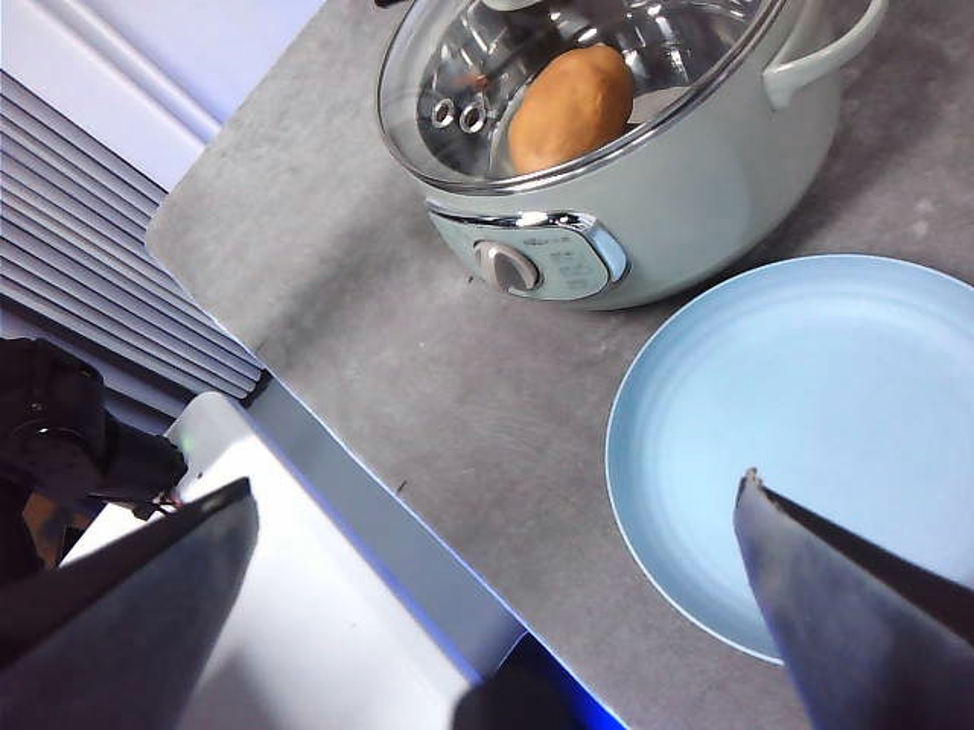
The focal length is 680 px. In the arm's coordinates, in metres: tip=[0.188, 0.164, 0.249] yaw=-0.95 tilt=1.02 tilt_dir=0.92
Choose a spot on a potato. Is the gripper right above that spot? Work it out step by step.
Potato: at (569, 107)
Going straight down, the gripper lands at: (720, 680)
Error right in the picture ≈ -0.015 m
Error up in the picture ≈ 0.279 m
Picture right, in the arm's axes = (cos(yaw), sin(yaw)) = (cos(-0.95), sin(-0.95)) = (0.582, -0.813)
Picture up, in the arm's axes = (-sin(yaw), cos(yaw)) = (0.813, 0.582)
Move = error right · picture right + error up · picture up = -0.015 · (0.582, -0.813) + 0.279 · (0.813, 0.582) = (0.218, 0.175) m
Goal = tip + move = (0.188, 0.164) + (0.218, 0.175) = (0.406, 0.339) m
Distance to move = √(0.218² + 0.175²) = 0.280 m
Lined up (within 0.02 m)? 0.280 ≥ 0.02, so no
